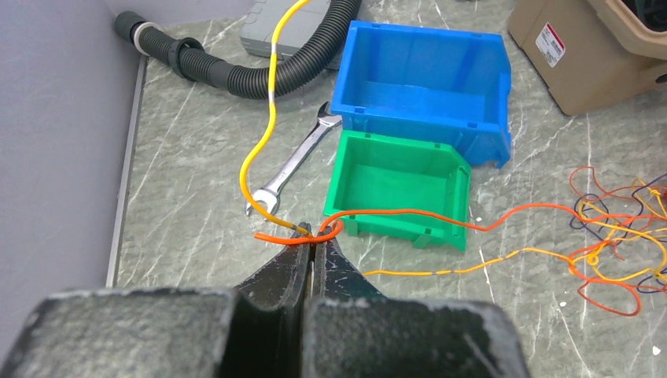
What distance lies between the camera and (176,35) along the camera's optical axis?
0.638 m

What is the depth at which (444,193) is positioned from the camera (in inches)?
19.12

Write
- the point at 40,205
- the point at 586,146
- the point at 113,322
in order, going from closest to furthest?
1. the point at 113,322
2. the point at 40,205
3. the point at 586,146

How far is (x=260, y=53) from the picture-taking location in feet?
1.927

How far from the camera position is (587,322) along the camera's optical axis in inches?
16.29

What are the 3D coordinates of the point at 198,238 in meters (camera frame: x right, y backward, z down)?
(-0.192, -0.486, 0.067)

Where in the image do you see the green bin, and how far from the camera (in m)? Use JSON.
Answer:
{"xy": [401, 186], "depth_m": 0.494}

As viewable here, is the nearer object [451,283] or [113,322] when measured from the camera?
[113,322]

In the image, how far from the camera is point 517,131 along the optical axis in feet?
1.696

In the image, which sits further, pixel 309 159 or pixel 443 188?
pixel 309 159

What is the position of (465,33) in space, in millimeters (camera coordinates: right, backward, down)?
(178, -452, -211)

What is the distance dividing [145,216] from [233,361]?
21.28 inches

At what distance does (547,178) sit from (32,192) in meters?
0.677

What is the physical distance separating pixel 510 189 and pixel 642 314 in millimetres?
211

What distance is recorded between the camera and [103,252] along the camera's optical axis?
0.506 m

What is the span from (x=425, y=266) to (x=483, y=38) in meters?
0.313

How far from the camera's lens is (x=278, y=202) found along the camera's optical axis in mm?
496

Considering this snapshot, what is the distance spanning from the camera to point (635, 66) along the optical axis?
0.399m
